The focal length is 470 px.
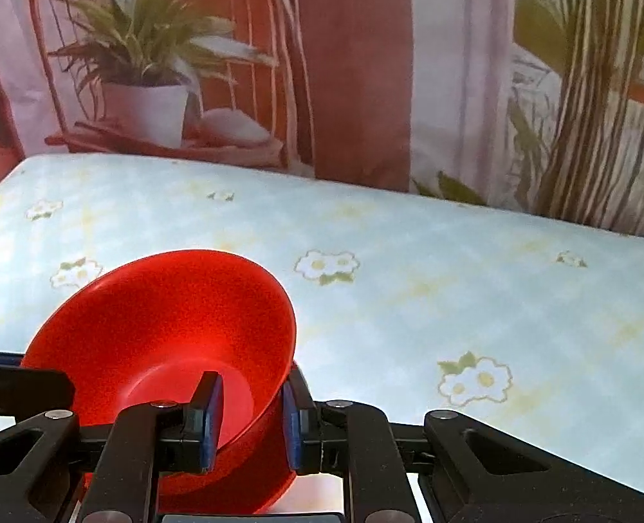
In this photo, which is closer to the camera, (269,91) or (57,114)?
(269,91)

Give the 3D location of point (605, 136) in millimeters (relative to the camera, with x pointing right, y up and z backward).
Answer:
(267, 114, -380)

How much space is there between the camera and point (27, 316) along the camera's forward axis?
32.0cm

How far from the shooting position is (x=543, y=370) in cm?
27.1

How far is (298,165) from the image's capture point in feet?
1.810

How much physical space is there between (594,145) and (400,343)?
10.96 inches

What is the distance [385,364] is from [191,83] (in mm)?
401

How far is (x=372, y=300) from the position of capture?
1.070 ft

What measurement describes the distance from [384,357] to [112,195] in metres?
0.320

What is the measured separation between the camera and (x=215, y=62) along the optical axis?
1.606ft

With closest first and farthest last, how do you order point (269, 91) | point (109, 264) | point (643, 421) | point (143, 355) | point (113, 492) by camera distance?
point (113, 492) → point (143, 355) → point (643, 421) → point (109, 264) → point (269, 91)

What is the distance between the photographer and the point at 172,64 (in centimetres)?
50.9

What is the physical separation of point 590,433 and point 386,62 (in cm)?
35.7

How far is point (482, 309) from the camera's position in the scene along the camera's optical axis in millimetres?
315

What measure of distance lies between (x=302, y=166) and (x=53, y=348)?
1.381 feet

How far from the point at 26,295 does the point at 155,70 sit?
1.051ft

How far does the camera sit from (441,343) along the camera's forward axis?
0.294 meters

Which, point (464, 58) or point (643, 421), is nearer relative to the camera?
point (643, 421)

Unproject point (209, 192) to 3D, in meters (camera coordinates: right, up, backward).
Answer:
(-0.105, 0.066, -0.443)

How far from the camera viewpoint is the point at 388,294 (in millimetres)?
329

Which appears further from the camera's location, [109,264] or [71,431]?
[109,264]

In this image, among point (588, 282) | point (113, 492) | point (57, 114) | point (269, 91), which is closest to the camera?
point (113, 492)

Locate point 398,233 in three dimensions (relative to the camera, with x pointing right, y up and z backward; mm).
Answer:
(61, 22, -383)
